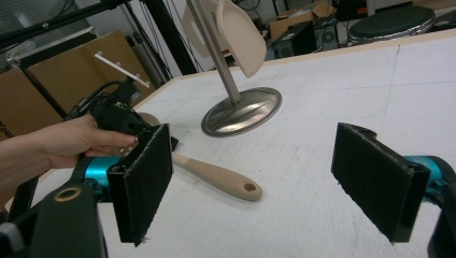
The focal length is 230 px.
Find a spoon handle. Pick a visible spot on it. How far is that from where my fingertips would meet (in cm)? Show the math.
Where the fingertips would meet: pixel (246, 142), depth ~ 11.2 cm
Spoon handle: pixel (215, 174), depth ~ 26.2 cm
Ahead = object depth - fingertip depth = 26.2 - 11.2 = 15.0 cm
Right of the fingertips ~ -2.2 cm
Down from the fingertips ~ 4.5 cm
Distance = sqrt(ahead**2 + right**2 + down**2) = sqrt(15.0**2 + (-2.2)**2 + 4.5**2) = 15.8 cm
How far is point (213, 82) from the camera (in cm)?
59.2
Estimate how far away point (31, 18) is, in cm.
235.4
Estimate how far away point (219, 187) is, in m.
0.257
